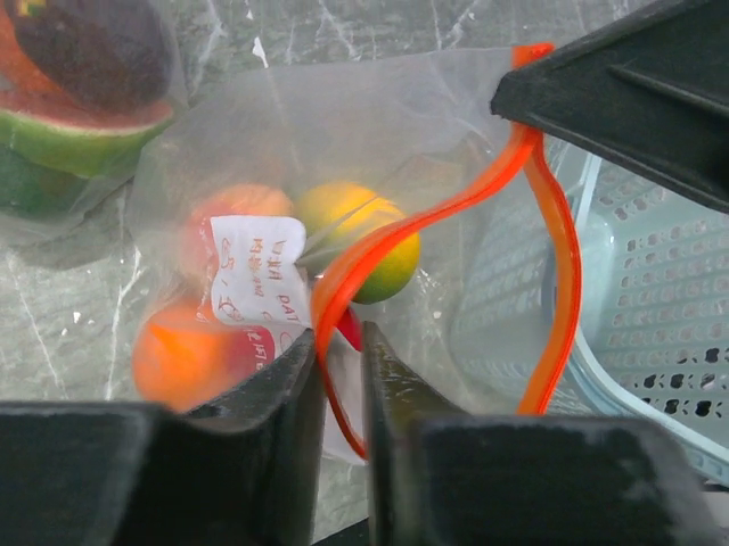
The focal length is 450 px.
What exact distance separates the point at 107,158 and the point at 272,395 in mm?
262

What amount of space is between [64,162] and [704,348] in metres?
0.475

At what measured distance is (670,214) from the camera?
1.429 ft

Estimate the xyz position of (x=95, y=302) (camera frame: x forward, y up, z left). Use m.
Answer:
(0.319, -0.019, 0.194)

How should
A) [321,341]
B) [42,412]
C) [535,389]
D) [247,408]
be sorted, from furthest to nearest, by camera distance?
[535,389] → [321,341] → [247,408] → [42,412]

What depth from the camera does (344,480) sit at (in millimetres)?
347

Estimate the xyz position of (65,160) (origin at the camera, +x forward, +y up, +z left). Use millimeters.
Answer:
(266, 70, 180)

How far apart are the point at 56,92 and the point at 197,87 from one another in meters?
0.145

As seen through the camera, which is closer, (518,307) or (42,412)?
(42,412)

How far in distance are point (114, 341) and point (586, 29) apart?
2.142 ft

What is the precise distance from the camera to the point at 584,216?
263mm

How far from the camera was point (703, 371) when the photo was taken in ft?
1.116

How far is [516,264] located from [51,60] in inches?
12.11

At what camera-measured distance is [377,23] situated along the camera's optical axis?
46.5cm

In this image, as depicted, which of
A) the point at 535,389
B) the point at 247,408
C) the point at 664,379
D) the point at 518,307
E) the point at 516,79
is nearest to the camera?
the point at 247,408

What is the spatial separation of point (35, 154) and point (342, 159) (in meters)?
0.233

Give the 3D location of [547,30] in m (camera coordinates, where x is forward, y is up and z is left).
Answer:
(0.551, 0.308, -0.230)

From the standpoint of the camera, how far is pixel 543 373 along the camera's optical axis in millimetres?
196

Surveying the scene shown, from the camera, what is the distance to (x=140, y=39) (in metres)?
0.271

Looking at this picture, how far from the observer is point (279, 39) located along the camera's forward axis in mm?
421

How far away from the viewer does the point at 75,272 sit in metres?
0.319

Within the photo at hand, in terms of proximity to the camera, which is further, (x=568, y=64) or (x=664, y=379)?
(x=664, y=379)

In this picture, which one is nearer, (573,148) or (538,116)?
(538,116)
